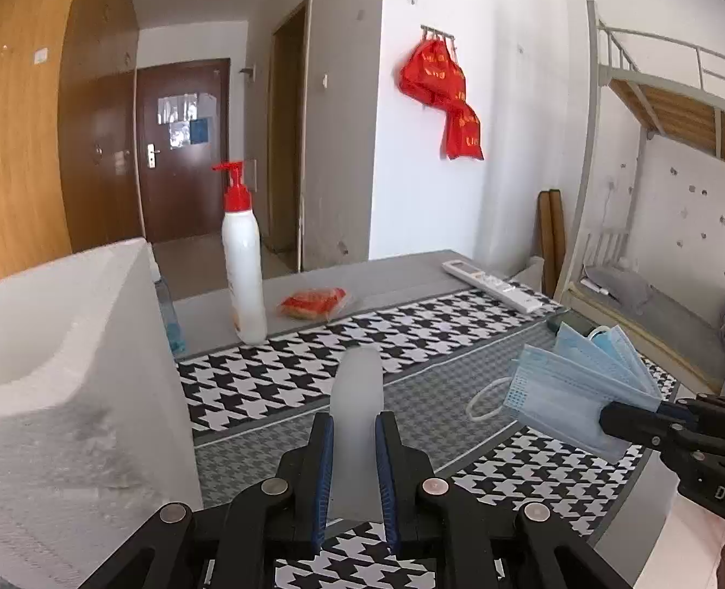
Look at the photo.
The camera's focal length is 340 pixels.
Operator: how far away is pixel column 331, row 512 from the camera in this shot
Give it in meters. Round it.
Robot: 0.10 m
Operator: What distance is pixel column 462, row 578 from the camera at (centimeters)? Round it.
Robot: 4 cm
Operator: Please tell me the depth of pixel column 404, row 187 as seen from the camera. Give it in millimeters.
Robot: 1484 mm
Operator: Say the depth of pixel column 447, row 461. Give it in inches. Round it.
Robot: 9 in
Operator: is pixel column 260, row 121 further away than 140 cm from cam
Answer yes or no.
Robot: yes
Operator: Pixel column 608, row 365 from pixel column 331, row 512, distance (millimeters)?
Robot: 174 mm
